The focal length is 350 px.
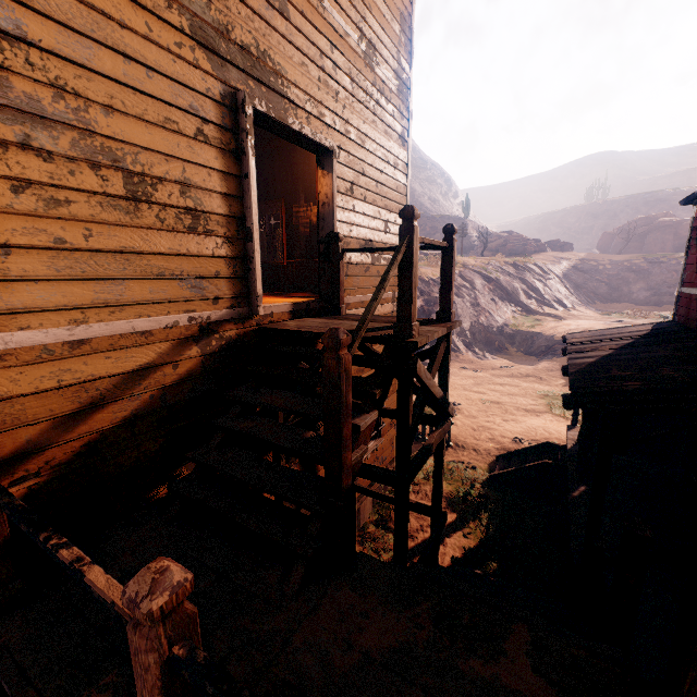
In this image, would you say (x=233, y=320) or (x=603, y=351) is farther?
(x=603, y=351)

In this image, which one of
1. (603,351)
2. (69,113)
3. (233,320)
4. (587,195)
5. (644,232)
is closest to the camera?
(69,113)

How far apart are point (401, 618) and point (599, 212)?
85.7 meters

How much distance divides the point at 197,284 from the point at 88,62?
1.77m

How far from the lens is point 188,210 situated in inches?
131

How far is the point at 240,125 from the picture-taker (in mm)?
3703

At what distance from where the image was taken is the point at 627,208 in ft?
208

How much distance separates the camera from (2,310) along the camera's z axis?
227cm

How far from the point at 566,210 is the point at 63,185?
9213cm

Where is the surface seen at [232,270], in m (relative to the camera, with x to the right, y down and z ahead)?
(-1.27, -0.86, 3.83)

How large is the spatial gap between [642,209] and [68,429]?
83467 mm

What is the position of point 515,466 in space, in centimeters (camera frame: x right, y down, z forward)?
(454, 321, 946)

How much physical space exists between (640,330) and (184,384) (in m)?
9.99

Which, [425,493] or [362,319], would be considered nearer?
[362,319]

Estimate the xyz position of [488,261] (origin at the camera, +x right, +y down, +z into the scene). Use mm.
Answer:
(12913, -7989, 32156)

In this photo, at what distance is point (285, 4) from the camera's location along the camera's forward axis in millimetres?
4113

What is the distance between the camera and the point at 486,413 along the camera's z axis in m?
13.7

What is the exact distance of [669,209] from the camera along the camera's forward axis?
192 feet

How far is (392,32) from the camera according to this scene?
6.39 m

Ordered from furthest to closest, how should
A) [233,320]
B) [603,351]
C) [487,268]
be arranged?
[487,268] > [603,351] > [233,320]

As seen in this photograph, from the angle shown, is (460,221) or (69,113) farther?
(460,221)

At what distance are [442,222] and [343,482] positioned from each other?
193ft

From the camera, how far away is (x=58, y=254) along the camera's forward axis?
2504mm
